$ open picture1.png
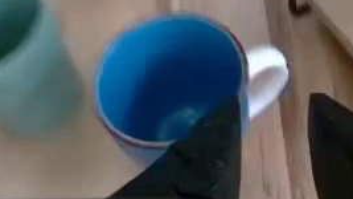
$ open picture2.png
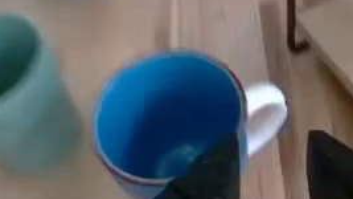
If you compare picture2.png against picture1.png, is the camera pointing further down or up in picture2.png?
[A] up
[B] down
A
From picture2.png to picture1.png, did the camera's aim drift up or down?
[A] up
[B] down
B
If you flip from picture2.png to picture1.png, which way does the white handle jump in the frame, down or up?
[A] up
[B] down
A
